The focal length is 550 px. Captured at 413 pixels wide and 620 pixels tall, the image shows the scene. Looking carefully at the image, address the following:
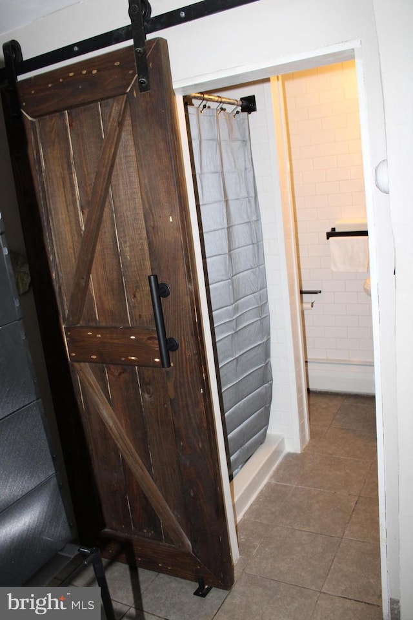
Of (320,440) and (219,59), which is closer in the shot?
(219,59)

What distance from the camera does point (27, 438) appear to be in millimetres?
1715

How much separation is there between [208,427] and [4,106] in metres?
1.61

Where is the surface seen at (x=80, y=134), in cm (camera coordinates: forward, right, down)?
(217, -50, -70)

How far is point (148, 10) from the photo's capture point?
1976 millimetres

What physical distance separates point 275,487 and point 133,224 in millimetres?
1813

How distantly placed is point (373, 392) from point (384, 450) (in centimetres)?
223

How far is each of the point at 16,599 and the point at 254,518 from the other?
1575 mm

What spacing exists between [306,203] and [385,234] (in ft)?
7.82

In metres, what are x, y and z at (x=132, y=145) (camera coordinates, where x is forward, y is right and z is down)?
(2.08, -0.28, -0.62)

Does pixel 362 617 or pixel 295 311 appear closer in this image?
pixel 362 617

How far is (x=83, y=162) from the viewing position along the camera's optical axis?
2.19 metres

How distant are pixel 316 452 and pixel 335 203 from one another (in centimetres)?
181

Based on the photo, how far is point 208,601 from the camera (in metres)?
2.36

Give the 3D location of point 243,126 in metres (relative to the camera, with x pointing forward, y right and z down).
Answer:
(3.08, 0.21, -1.04)

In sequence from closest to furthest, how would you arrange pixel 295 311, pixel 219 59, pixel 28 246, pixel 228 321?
1. pixel 219 59
2. pixel 28 246
3. pixel 228 321
4. pixel 295 311

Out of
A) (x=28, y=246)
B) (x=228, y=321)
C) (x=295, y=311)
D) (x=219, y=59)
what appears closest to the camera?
(x=219, y=59)

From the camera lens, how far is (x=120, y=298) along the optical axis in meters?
2.26

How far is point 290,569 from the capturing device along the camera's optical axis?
97.4 inches

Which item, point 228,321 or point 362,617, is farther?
point 228,321

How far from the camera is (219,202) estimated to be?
2.80 m

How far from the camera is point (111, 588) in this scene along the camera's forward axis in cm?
251

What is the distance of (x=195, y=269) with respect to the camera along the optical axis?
217 cm
